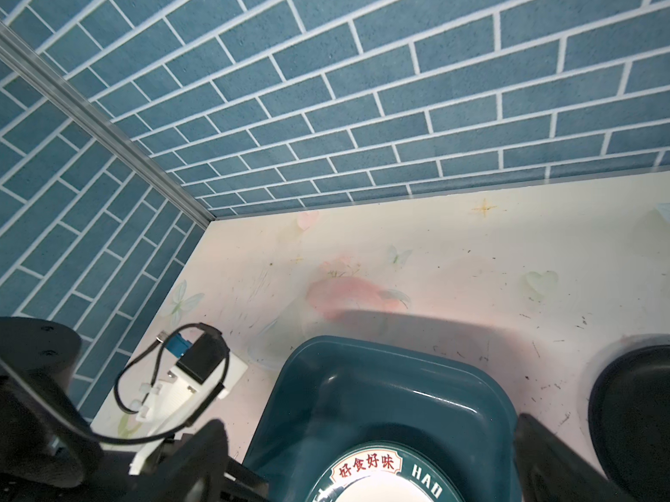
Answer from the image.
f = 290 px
Operator: does the point at (358, 414) sit closer to the lens than the point at (430, 169) does
Robot: yes
Operator: Give me the range from the camera to the point at (170, 163). In meters, please. Number only.
Robot: 0.701
Operator: Find the distance between the point at (602, 372) and the point at (231, 332). In meters, please. Number only.
Robot: 0.519
Operator: How far back from the lens is the point at (231, 332), in meters? Number only.
Robot: 0.526
Operator: Estimate the camera's range to the point at (536, 135). In meters, please. Number only.
Robot: 0.378
Operator: Camera-to-point at (512, 483) range, in meters? Number only.
Robot: 0.218
Operator: Depth estimate for the point at (602, 372), please. In meters, please. Number only.
Robot: 0.253
